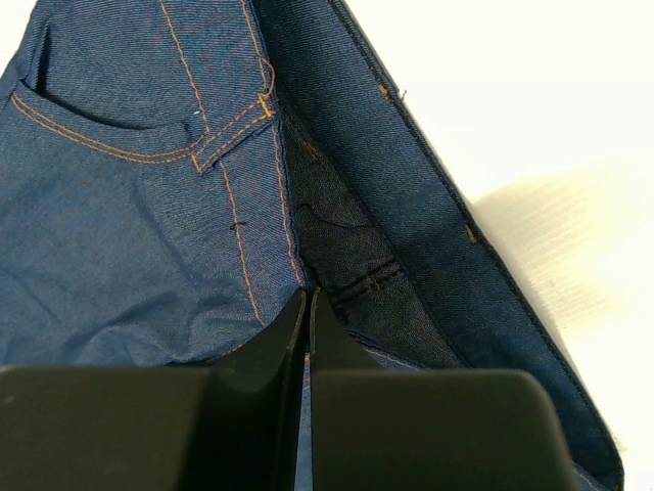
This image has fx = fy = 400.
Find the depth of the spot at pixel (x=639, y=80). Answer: 0.143 meters
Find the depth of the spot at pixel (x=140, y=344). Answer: 0.283 meters
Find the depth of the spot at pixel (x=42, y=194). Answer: 0.255 meters
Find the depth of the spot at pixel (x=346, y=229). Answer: 0.204 meters
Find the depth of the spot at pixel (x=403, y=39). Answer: 0.161 meters
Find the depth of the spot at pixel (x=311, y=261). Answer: 0.216 meters
